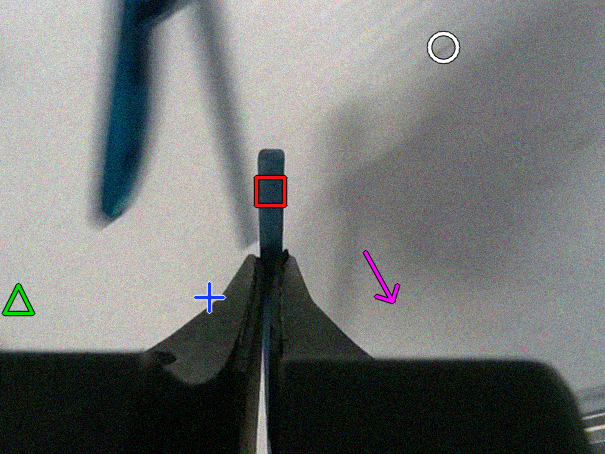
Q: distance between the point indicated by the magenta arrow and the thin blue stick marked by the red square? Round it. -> 10 cm
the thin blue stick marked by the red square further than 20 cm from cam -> no
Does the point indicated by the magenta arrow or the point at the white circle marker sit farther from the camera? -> the point indicated by the magenta arrow
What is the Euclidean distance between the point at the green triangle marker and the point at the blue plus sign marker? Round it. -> 12 cm
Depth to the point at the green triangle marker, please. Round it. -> 28 cm
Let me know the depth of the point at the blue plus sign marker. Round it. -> 24 cm
